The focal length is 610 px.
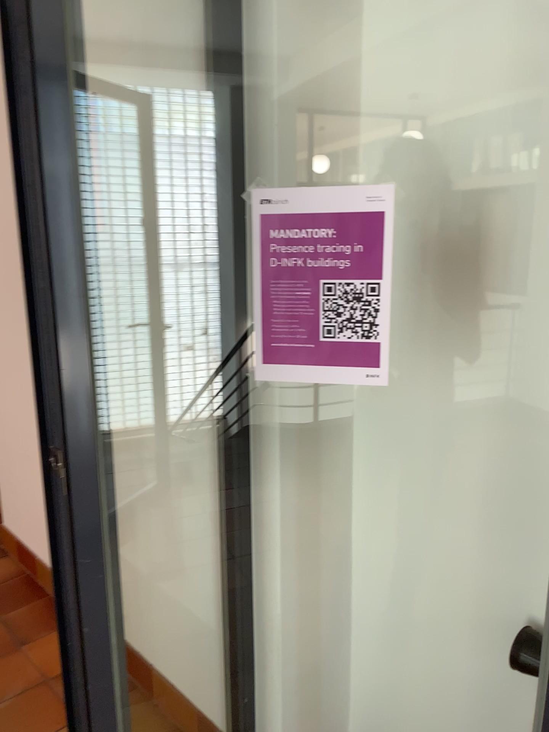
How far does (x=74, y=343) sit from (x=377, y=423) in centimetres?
82

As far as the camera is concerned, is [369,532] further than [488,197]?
Yes

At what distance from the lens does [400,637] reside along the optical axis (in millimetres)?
1603

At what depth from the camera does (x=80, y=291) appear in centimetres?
103

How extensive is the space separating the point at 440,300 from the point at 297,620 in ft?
3.03

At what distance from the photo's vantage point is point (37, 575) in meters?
2.77

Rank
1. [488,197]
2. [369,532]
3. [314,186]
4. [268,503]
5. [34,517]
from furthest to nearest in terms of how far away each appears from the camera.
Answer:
[34,517], [369,532], [268,503], [314,186], [488,197]

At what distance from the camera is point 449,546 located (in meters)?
1.45

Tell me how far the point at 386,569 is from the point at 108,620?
76 cm

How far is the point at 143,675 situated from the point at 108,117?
1.86 metres

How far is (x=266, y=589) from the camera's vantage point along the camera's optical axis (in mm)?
1509

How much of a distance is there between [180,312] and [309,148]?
55 cm

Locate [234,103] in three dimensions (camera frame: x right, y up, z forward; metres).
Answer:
(-0.08, 0.55, 1.32)

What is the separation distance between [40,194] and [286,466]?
835mm

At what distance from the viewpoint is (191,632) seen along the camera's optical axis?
6.10 feet

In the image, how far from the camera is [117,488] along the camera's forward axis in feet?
6.64

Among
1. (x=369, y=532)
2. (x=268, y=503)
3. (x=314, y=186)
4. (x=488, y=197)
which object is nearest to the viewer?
(x=488, y=197)

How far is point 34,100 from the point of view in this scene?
968 mm

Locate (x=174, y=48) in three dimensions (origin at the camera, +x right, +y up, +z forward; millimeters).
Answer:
(-243, 760, 1494)

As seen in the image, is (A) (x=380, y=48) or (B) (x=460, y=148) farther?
(A) (x=380, y=48)

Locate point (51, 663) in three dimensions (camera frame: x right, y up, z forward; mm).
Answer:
(-828, -1139, 2268)

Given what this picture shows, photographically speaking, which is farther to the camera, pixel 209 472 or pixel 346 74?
pixel 209 472

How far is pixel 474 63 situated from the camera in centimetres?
123
